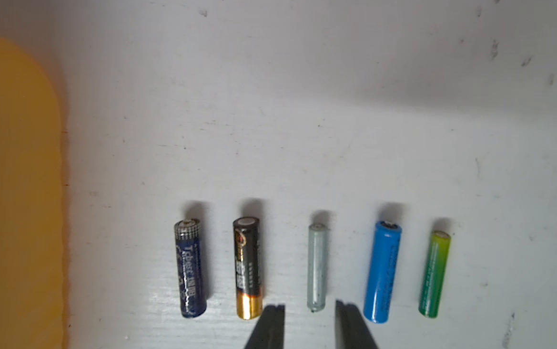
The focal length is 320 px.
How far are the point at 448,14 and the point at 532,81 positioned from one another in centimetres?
5.6

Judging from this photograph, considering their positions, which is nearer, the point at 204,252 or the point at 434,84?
the point at 434,84

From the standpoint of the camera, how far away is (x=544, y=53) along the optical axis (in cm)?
15.0

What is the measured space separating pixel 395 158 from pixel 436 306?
0.252ft

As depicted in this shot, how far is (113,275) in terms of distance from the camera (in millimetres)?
196

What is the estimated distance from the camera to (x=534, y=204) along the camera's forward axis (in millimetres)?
167

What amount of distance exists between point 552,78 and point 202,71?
0.604 ft

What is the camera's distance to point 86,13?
0.167 meters

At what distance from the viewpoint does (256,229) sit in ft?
0.568

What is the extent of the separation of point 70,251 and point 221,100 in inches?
4.62

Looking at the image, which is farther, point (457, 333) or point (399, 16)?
point (457, 333)

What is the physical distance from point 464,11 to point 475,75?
0.102 feet

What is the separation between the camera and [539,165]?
16.2 centimetres

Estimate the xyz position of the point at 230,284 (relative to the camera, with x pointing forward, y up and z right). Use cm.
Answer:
(19.1, -5.6, -2.6)

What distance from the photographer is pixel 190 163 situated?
0.586 feet

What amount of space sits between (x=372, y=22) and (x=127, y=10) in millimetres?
126

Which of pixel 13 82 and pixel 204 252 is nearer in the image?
pixel 13 82

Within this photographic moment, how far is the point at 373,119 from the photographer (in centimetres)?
16.5

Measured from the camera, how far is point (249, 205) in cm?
18.0

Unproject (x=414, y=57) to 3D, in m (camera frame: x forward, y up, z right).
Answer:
(0.156, 0.057, 0.071)

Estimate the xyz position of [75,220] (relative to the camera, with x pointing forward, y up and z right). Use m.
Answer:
(0.191, -0.022, -0.111)
